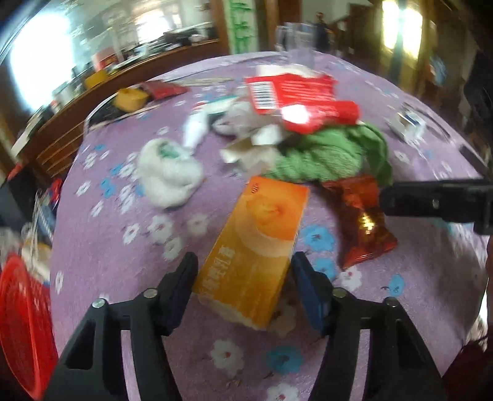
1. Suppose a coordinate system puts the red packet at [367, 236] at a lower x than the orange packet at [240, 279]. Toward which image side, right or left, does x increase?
left
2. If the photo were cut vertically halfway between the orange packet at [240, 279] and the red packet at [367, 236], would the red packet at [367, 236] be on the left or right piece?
right
